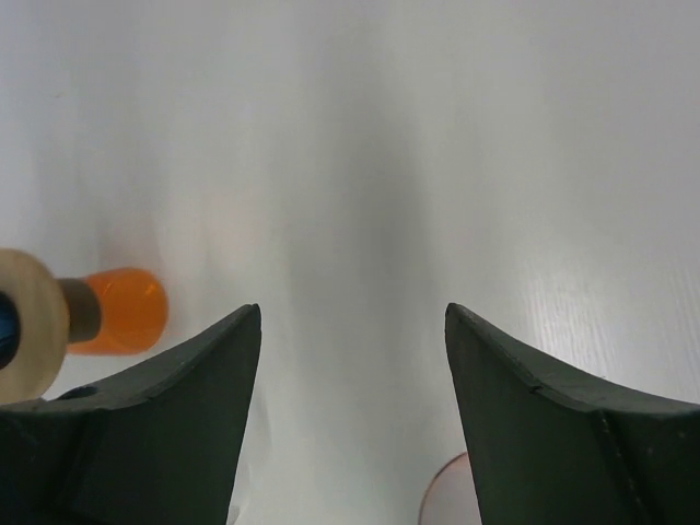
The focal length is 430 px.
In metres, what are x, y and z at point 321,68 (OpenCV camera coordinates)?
(-0.032, -0.183, 0.394)

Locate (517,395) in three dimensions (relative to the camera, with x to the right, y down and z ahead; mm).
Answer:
(32, 26, 85)

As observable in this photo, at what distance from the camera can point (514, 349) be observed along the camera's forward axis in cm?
10.0

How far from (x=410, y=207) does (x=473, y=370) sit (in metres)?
0.265

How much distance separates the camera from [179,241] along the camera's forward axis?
1.410 feet

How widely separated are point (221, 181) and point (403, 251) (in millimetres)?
193

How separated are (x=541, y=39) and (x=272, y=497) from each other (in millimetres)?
464

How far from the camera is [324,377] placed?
386mm

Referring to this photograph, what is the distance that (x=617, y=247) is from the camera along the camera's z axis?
32.5 centimetres

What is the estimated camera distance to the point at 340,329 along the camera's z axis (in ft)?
1.255

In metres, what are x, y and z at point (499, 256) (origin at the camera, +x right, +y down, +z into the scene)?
(0.117, -0.007, 0.348)

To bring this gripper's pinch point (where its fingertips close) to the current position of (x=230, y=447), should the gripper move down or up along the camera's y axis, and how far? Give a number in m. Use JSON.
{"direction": "down", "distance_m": 0.032}

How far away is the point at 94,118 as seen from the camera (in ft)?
1.524

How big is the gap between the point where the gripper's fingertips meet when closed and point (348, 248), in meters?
0.235

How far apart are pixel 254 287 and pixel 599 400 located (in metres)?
0.364

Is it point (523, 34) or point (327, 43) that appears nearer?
point (523, 34)

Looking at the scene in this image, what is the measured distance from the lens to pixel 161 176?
17.26 inches

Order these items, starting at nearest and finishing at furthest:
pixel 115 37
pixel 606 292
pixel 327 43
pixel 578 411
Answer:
pixel 578 411 < pixel 606 292 < pixel 327 43 < pixel 115 37

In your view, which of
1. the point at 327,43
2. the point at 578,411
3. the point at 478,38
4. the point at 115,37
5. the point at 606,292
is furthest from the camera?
the point at 115,37

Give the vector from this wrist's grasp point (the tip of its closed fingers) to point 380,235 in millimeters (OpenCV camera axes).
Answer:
(23, -43, 225)

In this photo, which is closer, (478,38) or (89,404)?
(89,404)

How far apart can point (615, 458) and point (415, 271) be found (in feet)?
1.022

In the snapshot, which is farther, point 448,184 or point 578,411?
point 448,184

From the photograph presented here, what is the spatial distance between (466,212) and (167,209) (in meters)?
0.295

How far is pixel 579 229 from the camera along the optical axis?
1.091ft

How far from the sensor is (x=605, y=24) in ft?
1.090

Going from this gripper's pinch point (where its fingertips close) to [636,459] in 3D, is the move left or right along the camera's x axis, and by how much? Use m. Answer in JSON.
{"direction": "right", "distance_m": 0.037}
